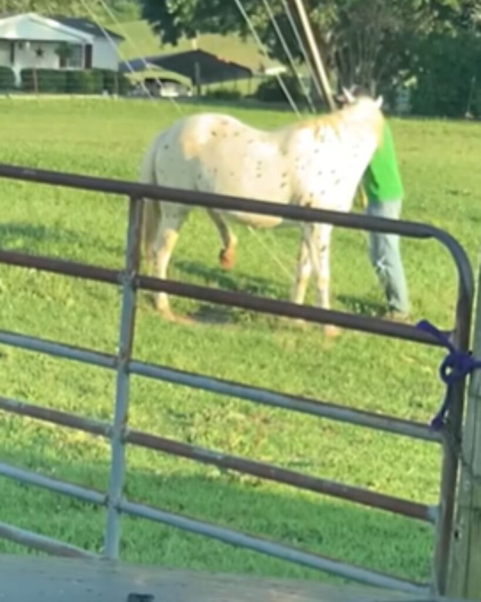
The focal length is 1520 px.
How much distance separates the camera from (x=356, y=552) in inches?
198

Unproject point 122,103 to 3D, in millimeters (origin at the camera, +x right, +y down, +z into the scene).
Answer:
(-3028, -5054, 39094)

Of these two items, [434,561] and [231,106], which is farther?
[231,106]

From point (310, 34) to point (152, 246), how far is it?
1900 millimetres

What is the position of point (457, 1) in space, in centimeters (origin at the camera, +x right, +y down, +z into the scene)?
(490, -675, 3438)

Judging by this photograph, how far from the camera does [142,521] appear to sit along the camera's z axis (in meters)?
5.36

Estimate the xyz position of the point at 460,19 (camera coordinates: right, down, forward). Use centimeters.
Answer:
(547, -700, 3797)

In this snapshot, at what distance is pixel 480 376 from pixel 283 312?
1.89 ft

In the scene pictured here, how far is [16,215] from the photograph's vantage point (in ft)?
42.1

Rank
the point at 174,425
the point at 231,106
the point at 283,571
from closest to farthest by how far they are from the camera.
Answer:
the point at 283,571 < the point at 174,425 < the point at 231,106

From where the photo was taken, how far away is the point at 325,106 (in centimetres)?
1330

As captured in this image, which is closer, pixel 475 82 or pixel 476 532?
pixel 476 532

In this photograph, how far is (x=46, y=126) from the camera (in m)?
29.0

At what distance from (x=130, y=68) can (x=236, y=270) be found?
45.5 ft

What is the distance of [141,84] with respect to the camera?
28016mm

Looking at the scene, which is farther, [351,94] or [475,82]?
[475,82]

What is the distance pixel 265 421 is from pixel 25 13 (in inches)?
1988

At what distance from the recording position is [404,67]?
43.6m

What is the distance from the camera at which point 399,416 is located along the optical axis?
736 cm

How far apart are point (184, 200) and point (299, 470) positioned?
249cm

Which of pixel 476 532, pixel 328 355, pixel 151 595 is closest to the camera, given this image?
pixel 151 595

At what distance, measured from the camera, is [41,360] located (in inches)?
322

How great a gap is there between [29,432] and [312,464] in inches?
48.9
